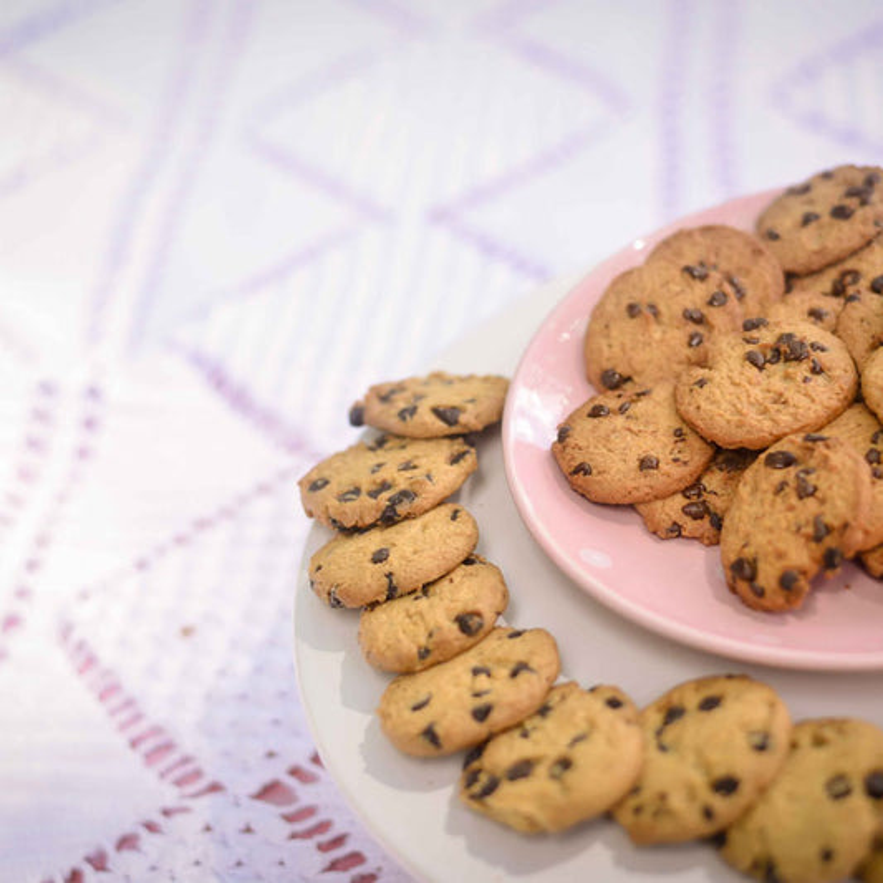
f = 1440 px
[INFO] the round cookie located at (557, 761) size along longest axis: 5.2 centimeters
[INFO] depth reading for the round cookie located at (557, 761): 39.7 centimeters
